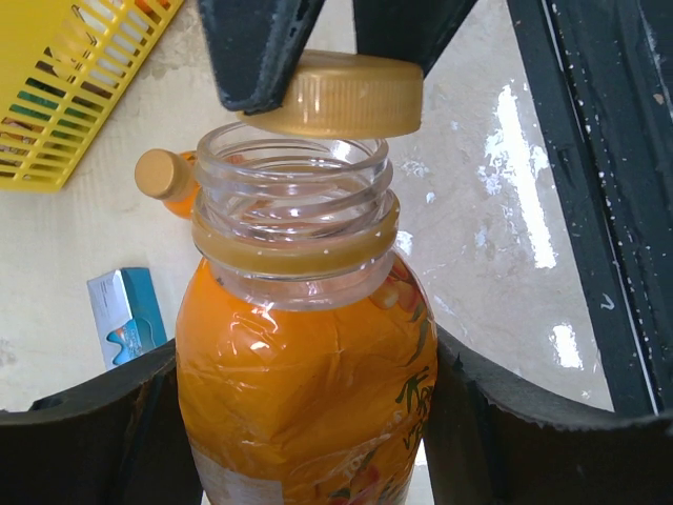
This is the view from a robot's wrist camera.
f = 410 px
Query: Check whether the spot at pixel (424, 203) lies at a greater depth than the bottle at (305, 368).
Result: yes
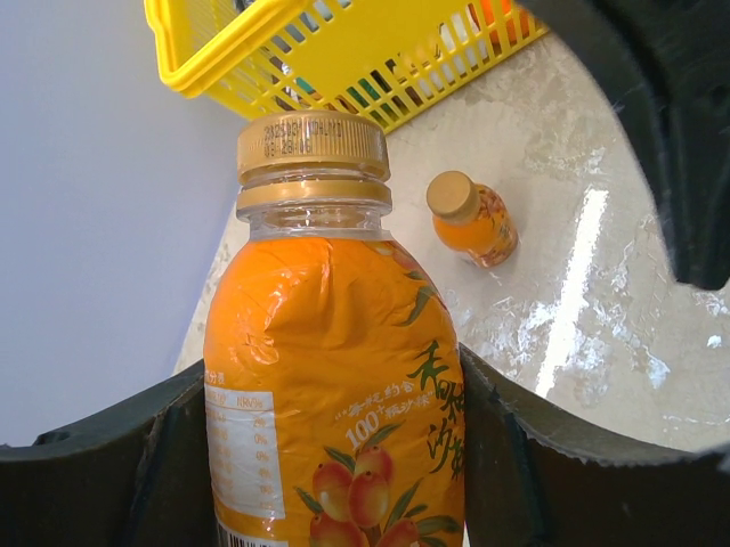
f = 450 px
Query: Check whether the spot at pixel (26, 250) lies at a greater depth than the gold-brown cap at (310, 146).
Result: yes
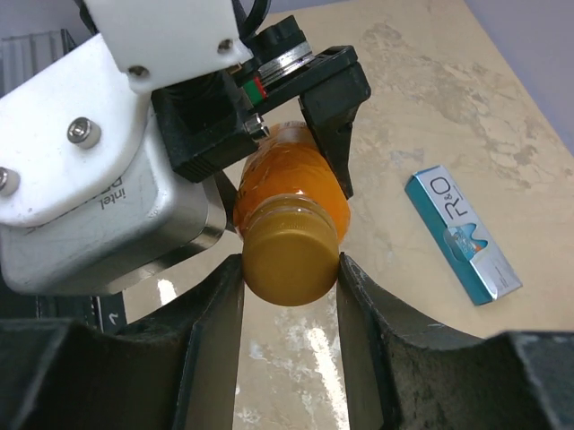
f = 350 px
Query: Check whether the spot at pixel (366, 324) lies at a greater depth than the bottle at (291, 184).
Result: no
